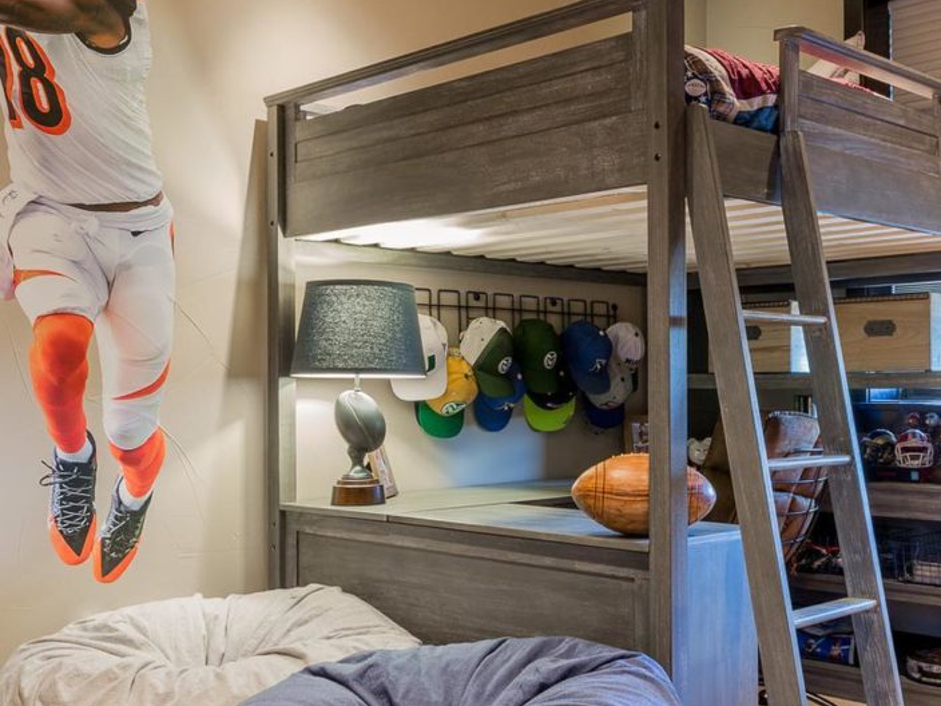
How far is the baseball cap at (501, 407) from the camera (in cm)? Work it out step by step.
Edges: (515, 372), (489, 432)
Real size ≈ 22.7 cm
Size in pixels = √((515 - 489)² + (432 - 372)²) = 65 px
Focal length ≈ 1200 px
Depth = focal length · real size / size in pixels = 1200 · 22.7 / 65 = 419.1 cm
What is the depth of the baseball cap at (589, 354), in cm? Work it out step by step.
Edges: (579, 320), (598, 396)
Real size ≈ 27.5 cm
Size in pixels = √((598 - 579)² + (396 - 320)²) = 78 px
Depth = focal length · real size / size in pixels = 1200 · 27.5 / 78 = 423.1 cm
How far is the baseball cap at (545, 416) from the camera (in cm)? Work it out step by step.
Edges: (522, 411), (575, 411)
Real size ≈ 19.4 cm
Size in pixels = 575 - 522 = 53 px
Depth = focal length · real size / size in pixels = 1200 · 19.4 / 53 = 439.2 cm
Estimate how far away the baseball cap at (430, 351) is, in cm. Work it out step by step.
Edges: (436, 318), (401, 401)
Real size ≈ 28.7 cm
Size in pixels = √((436 - 401)² + (401 - 318)²) = 90 px
Depth = focal length · real size / size in pixels = 1200 · 28.7 / 90 = 382.7 cm
